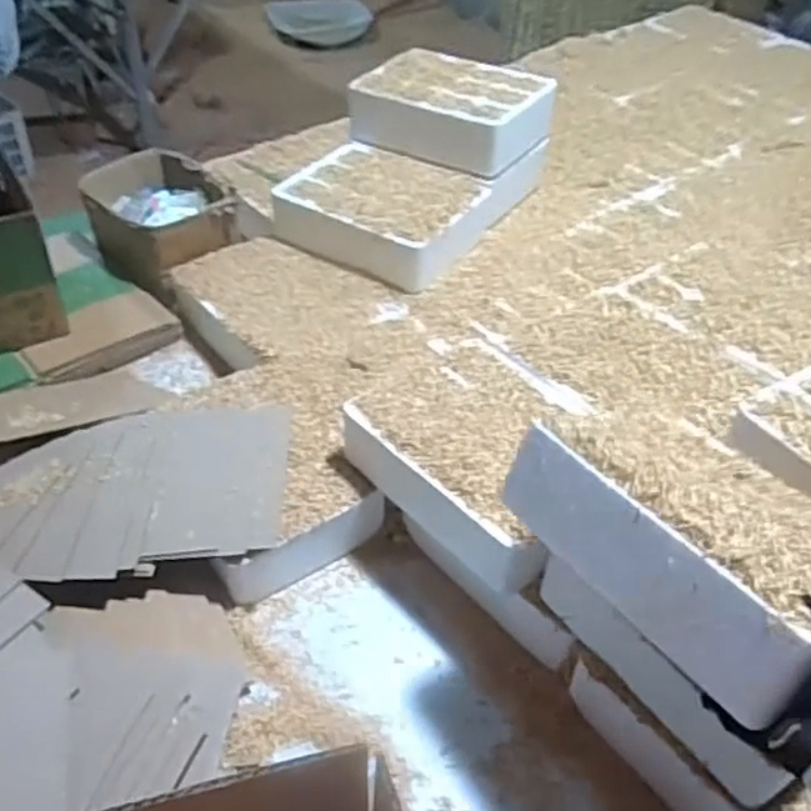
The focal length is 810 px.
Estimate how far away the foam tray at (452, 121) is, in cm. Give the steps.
Edges: (348, 86), (547, 136)
Real size ≈ 29.7 cm
Size in the image = √((547 − 348)² + (136 − 86)²) = 205 px
Depth = focal length × real size / size in the image = 810 × 29.7 / 205 = 117.4 cm
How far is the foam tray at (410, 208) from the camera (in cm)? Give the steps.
Edges: (271, 193), (531, 193)
Real size ≈ 37.4 cm
Size in the image = 531 − 271 = 260 px
Depth = focal length × real size / size in the image = 810 × 37.4 / 260 = 116.5 cm
